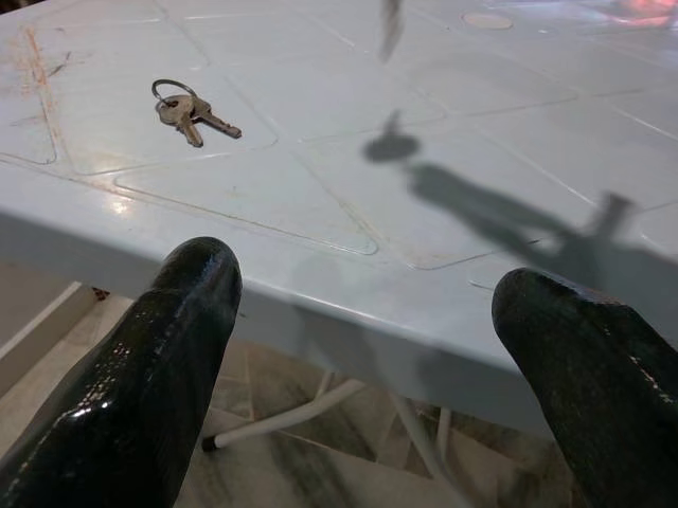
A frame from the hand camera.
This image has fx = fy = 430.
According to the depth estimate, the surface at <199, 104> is 0.259 m from the camera.
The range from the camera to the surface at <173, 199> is 0.208 m.
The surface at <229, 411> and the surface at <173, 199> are 0.765 m apart.
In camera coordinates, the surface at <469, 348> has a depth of 0.153 m.
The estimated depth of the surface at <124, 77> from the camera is 0.296 m.
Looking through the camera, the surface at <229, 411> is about 0.875 m away.
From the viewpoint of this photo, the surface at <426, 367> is 0.159 m away.
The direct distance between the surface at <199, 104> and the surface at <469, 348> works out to 0.208 m.
